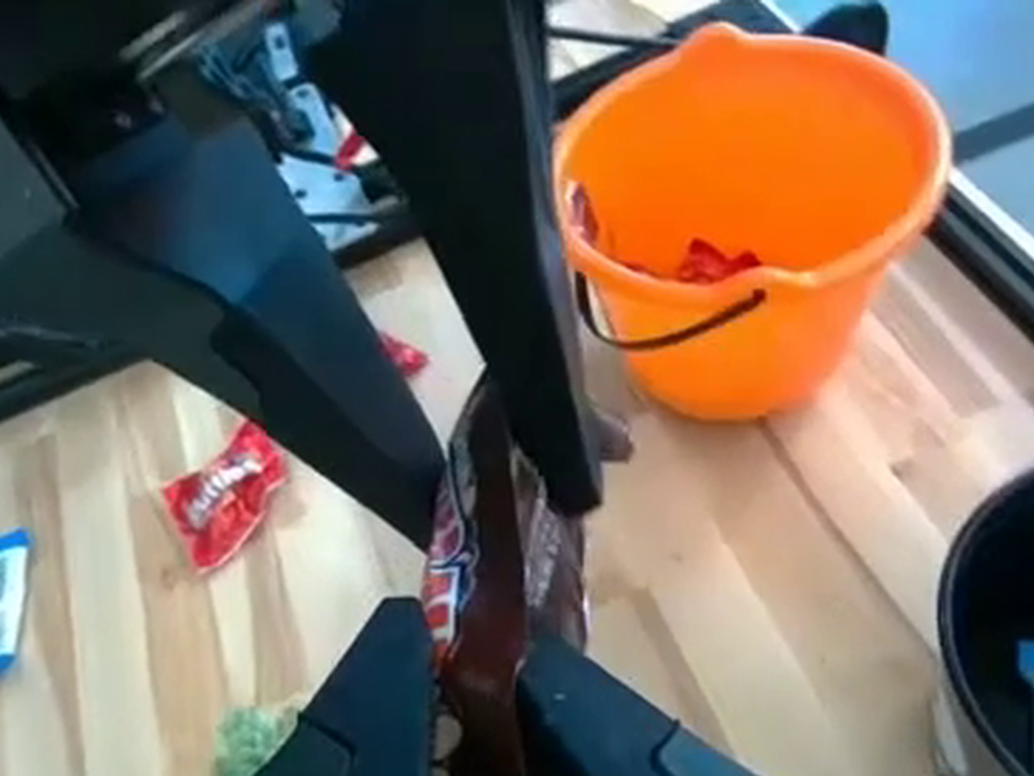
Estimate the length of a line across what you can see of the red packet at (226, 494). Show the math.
Physical size ≈ 4.8 cm
Endpoints: (204, 466), (253, 528)
Size in pixels = √((253 - 204)² + (528 - 466)²) = 79 px
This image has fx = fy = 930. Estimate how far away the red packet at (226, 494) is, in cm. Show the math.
Depth = focal length × physical size / size in pixels = 930 × 4.8 / 79 = 56.5 cm
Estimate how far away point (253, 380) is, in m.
0.126
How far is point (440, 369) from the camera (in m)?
0.561
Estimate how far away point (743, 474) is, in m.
0.470
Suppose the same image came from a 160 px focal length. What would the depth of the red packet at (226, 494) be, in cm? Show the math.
Depth = focal length × physical size / size in pixels = 160 × 4.8 / 79 = 9.7 cm
